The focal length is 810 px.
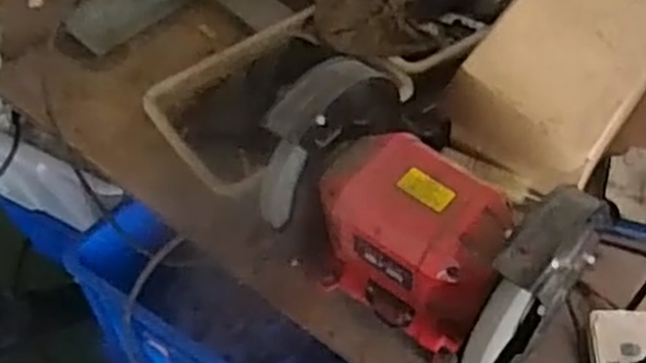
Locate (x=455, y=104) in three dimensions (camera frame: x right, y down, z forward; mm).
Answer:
(162, -93, 978)

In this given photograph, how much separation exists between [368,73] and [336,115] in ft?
0.225

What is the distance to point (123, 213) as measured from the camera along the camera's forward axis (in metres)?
1.177

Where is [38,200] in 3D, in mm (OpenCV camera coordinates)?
(-515, 38, 1561)

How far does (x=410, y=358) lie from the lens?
0.888 meters

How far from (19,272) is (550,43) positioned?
1171mm

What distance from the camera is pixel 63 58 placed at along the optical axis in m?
1.219

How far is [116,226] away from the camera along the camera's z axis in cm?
117.5

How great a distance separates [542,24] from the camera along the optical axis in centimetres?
99.8

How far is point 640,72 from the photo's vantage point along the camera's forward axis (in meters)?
0.998

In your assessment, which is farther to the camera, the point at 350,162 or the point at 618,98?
the point at 618,98

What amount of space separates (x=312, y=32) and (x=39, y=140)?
47.4 centimetres

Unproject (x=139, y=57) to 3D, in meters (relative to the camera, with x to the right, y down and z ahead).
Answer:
(-0.258, -0.176, 1.217)

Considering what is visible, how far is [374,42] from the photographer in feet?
3.530

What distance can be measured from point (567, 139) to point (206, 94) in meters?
0.485

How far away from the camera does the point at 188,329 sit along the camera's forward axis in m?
1.239

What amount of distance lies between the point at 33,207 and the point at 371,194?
3.198 feet

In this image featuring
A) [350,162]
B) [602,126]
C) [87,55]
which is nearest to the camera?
[350,162]

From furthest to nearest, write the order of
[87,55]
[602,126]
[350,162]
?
[87,55] > [602,126] > [350,162]

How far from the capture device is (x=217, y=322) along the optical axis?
122.7cm

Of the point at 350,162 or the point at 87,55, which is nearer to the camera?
the point at 350,162

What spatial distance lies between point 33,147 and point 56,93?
0.163 metres

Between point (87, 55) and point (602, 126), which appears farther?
point (87, 55)
